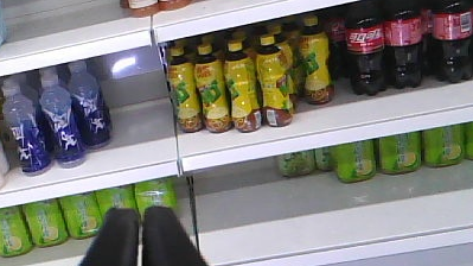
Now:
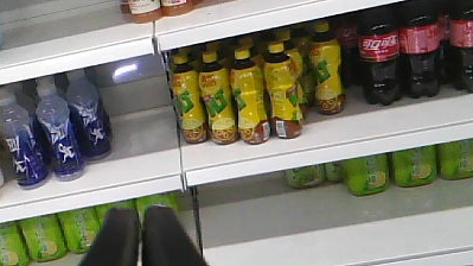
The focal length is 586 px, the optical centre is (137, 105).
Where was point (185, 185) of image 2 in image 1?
[181, 171]
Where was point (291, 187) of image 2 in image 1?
[281, 175]
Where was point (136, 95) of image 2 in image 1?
[135, 88]
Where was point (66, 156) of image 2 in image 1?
[68, 144]
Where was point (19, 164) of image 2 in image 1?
[23, 151]
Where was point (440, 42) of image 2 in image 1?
[423, 35]
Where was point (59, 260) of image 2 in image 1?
[61, 245]
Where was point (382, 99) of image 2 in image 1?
[368, 89]
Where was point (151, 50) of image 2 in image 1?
[149, 42]
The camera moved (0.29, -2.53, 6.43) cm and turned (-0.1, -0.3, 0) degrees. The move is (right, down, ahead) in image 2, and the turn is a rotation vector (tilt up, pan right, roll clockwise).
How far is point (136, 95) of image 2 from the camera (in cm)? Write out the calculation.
Same point in image 1: (135, 88)
Lens distortion: small
With the camera's turn undone = (135, 88) rotated by (0.1, 0.3, 0) degrees = (138, 87)
Shift in y = 87 - 95 = -8 px, too small to triangulate
Depth by eye ≈ 152.4 cm
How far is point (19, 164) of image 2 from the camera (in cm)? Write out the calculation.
Same point in image 1: (23, 151)
Lens distortion: small
With the camera's turn undone = (23, 151) rotated by (0.1, 0.3, 0) degrees = (26, 150)
Shift in y = 150 - 164 = -14 px
Pixels from centre = 150 - 105 = 45 px
Depth = (focal length * move down - pixels from centre * move ahead) / shift = (586 * (-2.53) - 45 * 6.43) / (-14) = (-1482.58 - 289.35) / (-14) = -1771.93 / (-14) = 126.6 cm
